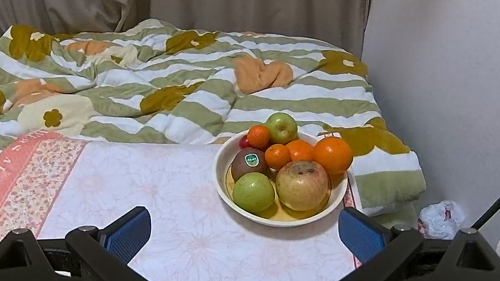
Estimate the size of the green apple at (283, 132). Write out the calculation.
Actual span ≈ 5.1 cm
Edge pixels: (276, 112), (287, 143)
Span in pixels = sqrt((287 - 276)^2 + (143 - 112)^2) = 33 px
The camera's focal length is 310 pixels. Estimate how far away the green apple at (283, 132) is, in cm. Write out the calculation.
Distance from the camera = focal length * actual span / span in pixels = 310 * 5.1 / 33 = 47.9 cm
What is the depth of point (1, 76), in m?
0.99
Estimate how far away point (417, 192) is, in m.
0.61
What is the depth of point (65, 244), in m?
0.08
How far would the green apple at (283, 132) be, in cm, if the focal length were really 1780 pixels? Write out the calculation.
Distance from the camera = focal length * actual span / span in pixels = 1780 * 5.1 / 33 = 275.1 cm
